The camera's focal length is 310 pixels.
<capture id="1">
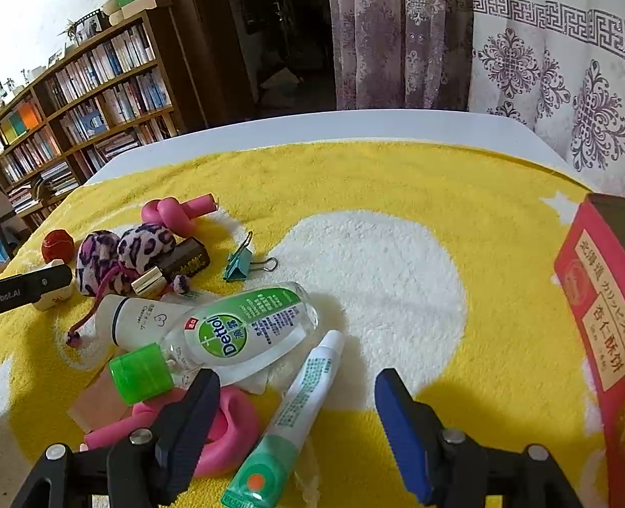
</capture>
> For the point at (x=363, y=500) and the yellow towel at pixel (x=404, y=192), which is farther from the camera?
yellow towel at pixel (x=404, y=192)
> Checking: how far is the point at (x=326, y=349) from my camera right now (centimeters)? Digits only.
14.3
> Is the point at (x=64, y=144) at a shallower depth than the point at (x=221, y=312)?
No.
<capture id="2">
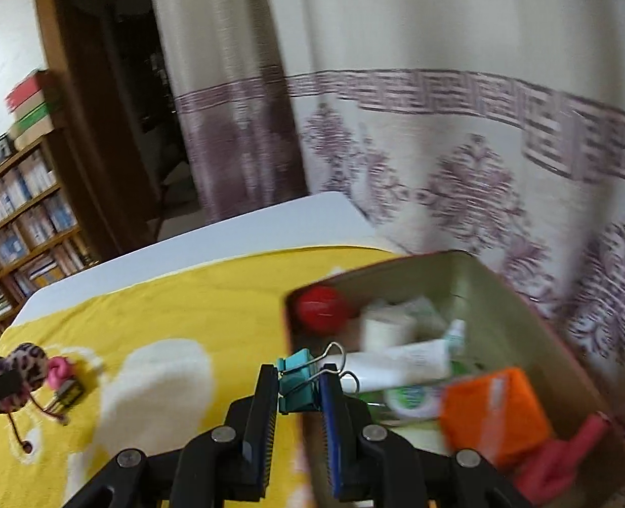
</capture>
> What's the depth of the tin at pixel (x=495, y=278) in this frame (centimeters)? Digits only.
22.5
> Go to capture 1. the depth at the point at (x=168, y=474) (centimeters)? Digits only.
5.6
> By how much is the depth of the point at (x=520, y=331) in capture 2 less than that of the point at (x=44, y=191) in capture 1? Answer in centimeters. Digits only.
123.1
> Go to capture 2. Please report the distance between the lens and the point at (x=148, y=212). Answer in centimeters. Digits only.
215.6
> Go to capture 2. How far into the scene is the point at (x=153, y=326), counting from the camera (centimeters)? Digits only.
33.9
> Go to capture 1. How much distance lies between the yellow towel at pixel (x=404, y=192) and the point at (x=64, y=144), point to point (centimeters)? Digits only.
188.7
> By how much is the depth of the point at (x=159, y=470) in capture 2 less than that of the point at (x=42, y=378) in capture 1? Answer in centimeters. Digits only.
9.8
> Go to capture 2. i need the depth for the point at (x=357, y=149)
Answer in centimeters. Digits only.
46.6
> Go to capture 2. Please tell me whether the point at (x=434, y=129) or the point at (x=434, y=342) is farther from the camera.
point at (x=434, y=129)
